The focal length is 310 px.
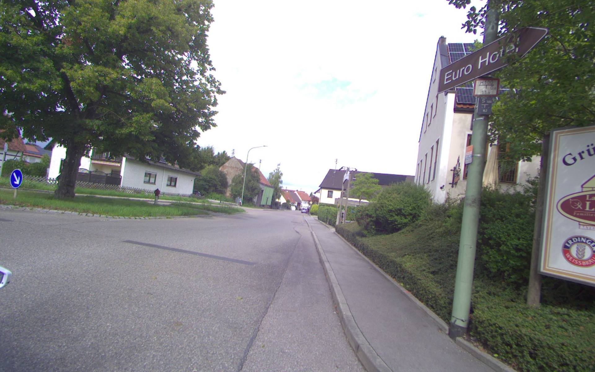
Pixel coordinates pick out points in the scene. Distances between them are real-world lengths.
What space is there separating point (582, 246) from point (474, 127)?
1576 millimetres

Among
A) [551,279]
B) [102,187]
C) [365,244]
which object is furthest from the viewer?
[102,187]

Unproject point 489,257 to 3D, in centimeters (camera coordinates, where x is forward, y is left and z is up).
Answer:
(375, -234, -75)

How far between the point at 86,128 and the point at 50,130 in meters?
1.15

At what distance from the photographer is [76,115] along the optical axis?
12424 millimetres

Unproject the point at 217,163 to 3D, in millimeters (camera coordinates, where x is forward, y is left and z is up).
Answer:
(69079, 18503, 6626)

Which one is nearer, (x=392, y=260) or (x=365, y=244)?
(x=392, y=260)

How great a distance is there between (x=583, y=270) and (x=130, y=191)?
30.9m

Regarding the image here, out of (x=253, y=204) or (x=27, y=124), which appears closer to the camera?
(x=27, y=124)

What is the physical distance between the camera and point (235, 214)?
21.5 metres

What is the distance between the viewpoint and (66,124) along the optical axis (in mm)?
11508

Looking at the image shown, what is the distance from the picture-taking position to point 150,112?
1228 cm

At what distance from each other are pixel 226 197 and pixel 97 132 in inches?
1663

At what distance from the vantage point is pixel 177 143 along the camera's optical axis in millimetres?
15531

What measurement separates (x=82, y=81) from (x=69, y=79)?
326 cm

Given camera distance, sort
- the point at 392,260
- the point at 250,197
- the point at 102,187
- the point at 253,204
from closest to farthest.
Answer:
the point at 392,260, the point at 102,187, the point at 250,197, the point at 253,204

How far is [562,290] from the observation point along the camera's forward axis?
3275 mm

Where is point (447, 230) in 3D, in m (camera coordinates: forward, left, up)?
(6.29, -3.05, -0.71)

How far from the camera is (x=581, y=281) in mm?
2721

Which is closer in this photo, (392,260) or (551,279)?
(551,279)

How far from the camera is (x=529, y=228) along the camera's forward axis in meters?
3.34

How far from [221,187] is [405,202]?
48.7 metres

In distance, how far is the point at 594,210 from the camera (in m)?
2.70
